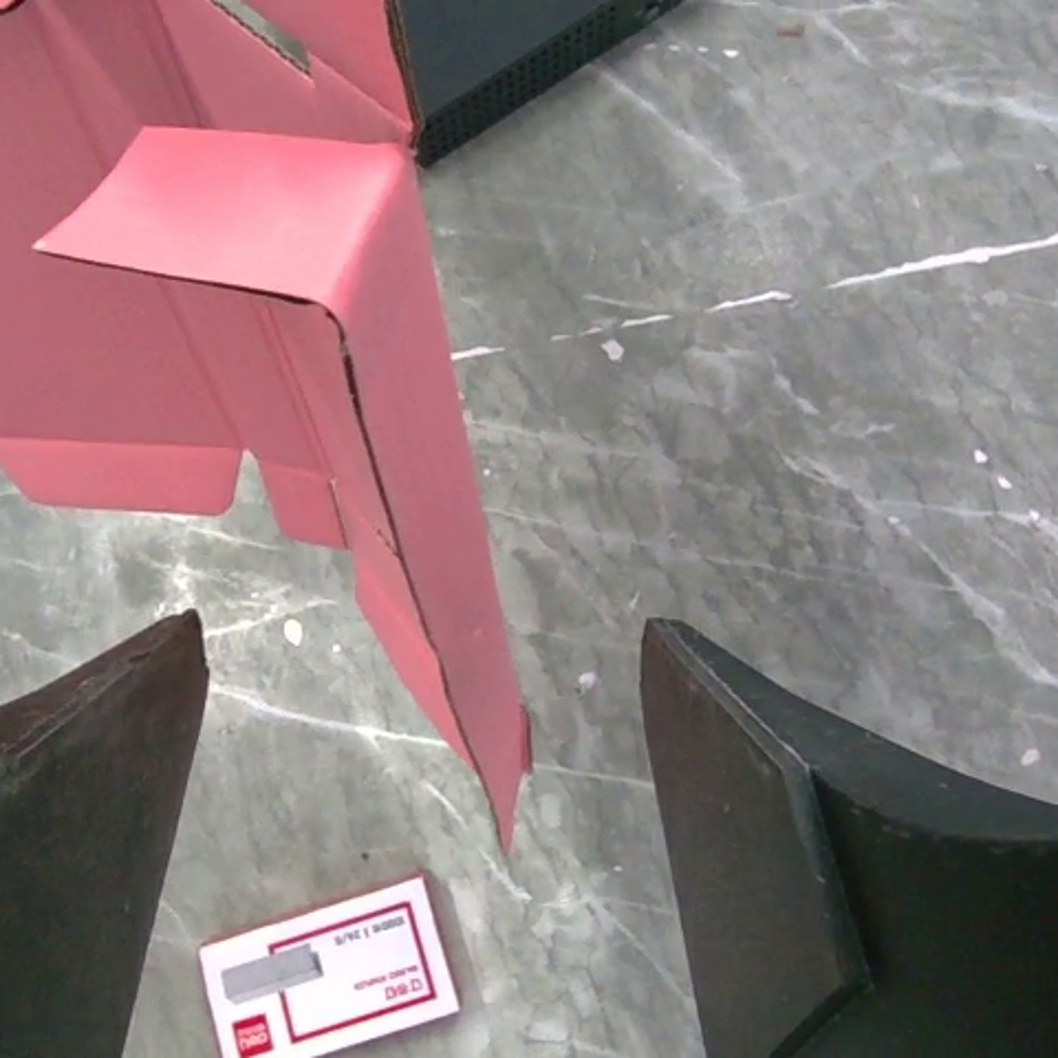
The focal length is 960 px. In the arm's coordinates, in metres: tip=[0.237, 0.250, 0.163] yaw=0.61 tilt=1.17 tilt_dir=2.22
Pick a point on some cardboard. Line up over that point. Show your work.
Cardboard: pixel (18, 126)
Where the gripper would land: (490, 729)
Error right in the image ~ -0.060 m
Error up in the image ~ 0.078 m
Image right, in the arm's axes = (cos(yaw), sin(yaw)) = (cos(0.61), sin(0.61)) = (0.820, 0.573)
Image up, in the arm's axes = (-sin(yaw), cos(yaw)) = (-0.573, 0.820)
Move = error right * image right + error up * image up = -0.060 * (0.820, 0.573) + 0.078 * (-0.573, 0.820) = (-0.094, 0.030) m
Goal = tip + move = (0.237, 0.250) + (-0.094, 0.030) = (0.143, 0.280) m
Distance to move = sqrt((-0.094)**2 + 0.030**2) = 0.099 m
Lined up before the move (within 0.02 m)? 0.099 >= 0.02, so no
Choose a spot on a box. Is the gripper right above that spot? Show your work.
Box: pixel (329, 979)
Where the gripper would land: (490, 729)
Error right in the image ~ -0.045 m
Error up in the image ~ -0.070 m
Image right, in the arm's axes = (cos(yaw), sin(yaw)) = (cos(0.61), sin(0.61)) = (0.820, 0.573)
Image up, in the arm's axes = (-sin(yaw), cos(yaw)) = (-0.573, 0.820)
Move = error right * image right + error up * image up = -0.045 * (0.820, 0.573) + (-0.070) * (-0.573, 0.820) = (0.003, -0.083) m
Goal = tip + move = (0.237, 0.250) + (0.003, -0.083) = (0.240, 0.167) m
Distance to move = sqrt(0.003**2 + (-0.083)**2) = 0.083 m
Lined up (within 0.02 m)? 0.083 >= 0.02, so no
